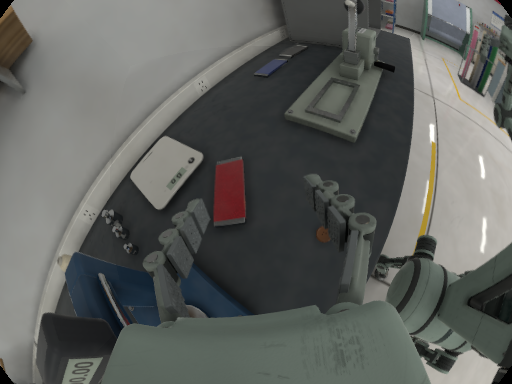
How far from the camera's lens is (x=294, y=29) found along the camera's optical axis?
652 mm

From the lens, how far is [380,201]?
0.929 feet

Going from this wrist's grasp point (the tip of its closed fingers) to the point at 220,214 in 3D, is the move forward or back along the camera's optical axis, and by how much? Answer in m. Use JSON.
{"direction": "forward", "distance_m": 0.188}

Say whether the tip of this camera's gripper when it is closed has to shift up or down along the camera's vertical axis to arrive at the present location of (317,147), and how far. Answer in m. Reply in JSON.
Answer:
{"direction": "up", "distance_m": 0.105}

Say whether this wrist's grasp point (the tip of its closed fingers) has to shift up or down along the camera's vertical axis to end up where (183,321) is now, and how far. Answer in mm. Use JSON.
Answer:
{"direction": "down", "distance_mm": 29}

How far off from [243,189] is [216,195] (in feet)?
0.18

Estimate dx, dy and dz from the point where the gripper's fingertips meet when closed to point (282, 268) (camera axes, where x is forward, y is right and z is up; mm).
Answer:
(128, 43, -111)

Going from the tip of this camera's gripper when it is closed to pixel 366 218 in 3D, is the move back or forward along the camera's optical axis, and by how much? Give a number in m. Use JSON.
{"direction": "back", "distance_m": 0.068}

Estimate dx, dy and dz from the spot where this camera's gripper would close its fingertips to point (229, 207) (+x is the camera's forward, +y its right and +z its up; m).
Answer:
(0.191, -0.047, -0.018)

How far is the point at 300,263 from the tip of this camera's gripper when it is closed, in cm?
17.6

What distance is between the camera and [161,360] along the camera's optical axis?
28 millimetres

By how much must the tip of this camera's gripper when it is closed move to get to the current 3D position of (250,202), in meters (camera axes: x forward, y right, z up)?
(0.199, -0.009, -0.009)

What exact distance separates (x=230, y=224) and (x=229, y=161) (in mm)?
142

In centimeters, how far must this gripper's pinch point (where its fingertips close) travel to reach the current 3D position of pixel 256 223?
18.2

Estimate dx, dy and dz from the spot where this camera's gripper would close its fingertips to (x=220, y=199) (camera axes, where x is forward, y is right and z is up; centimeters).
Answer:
(20.4, -6.7, -0.4)

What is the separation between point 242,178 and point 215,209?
0.08m

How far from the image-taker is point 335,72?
1.550ft

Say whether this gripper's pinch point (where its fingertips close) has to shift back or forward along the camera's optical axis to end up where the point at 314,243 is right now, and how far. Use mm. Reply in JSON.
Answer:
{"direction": "forward", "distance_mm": 134}

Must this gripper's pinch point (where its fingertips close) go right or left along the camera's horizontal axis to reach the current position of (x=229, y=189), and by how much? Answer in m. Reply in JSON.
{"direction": "left", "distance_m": 0.050}

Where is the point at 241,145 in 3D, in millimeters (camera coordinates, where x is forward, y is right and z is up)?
(427, -34, 109)
